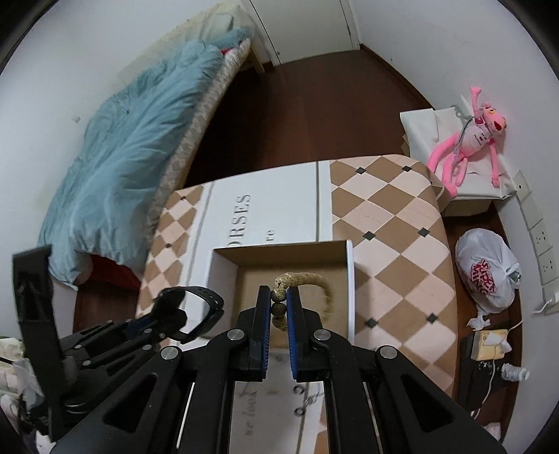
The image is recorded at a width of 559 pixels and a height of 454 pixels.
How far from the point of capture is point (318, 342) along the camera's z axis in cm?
7.4

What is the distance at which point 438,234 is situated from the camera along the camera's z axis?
0.800 feet

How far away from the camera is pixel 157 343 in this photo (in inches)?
5.33

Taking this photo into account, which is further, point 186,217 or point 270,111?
point 270,111

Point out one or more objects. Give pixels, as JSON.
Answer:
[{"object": "bracelet", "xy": [308, 279]}, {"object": "pink plush toy", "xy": [467, 146]}]

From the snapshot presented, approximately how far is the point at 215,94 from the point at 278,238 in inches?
34.34

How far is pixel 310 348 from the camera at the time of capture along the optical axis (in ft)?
0.249

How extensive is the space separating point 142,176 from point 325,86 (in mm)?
1393

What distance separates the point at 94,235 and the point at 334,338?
1.788 ft

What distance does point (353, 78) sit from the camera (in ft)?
3.958

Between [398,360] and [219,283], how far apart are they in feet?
0.842

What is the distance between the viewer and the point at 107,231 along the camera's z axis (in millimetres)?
381

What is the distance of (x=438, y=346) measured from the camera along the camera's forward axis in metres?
0.187

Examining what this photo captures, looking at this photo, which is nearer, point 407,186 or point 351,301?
point 351,301

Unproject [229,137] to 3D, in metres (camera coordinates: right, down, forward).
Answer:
(-0.323, -0.667, 1.302)

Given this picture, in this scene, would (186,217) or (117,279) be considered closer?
(186,217)

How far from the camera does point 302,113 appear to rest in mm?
1169

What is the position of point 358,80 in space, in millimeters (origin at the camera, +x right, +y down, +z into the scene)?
(589, -1135, 1172)
